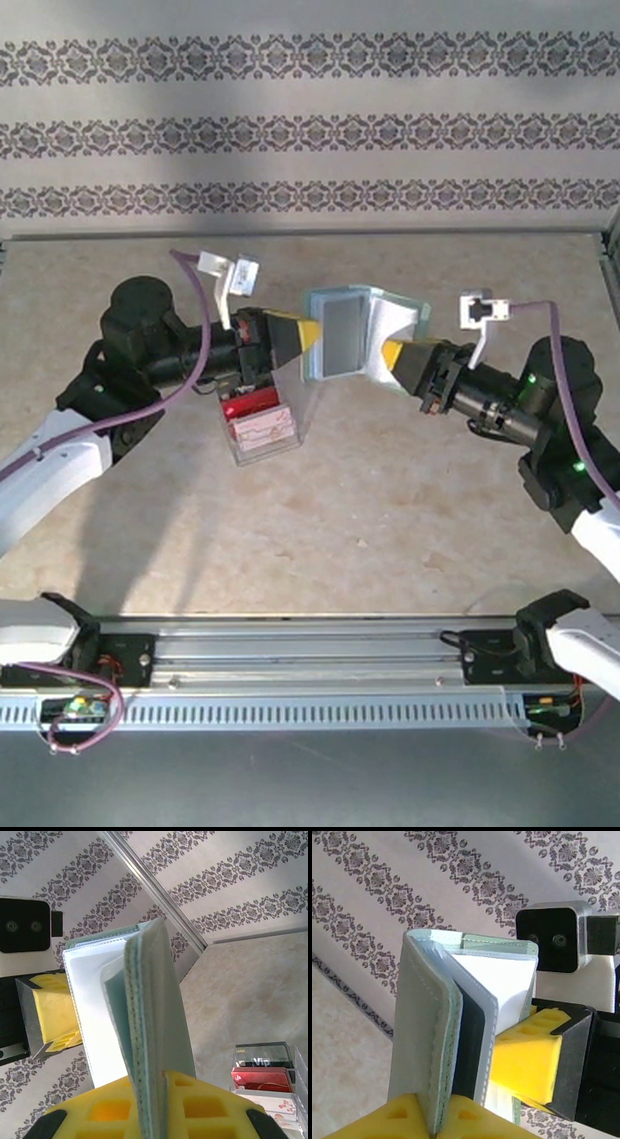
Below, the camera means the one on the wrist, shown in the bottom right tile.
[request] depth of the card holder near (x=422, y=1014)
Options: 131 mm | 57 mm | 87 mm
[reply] 87 mm
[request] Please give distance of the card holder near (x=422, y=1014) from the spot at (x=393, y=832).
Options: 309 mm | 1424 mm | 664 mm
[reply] 664 mm
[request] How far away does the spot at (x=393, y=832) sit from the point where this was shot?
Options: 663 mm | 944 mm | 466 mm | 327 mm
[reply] 663 mm
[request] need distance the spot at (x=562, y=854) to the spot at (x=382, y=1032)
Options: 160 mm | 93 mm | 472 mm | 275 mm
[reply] 472 mm
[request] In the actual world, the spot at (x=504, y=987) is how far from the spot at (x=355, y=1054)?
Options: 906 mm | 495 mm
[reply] 495 mm
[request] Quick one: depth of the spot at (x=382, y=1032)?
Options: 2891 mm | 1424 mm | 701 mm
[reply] 701 mm
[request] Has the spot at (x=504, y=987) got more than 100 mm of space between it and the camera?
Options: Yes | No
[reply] Yes
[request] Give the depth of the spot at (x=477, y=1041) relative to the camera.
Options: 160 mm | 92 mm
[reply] 92 mm
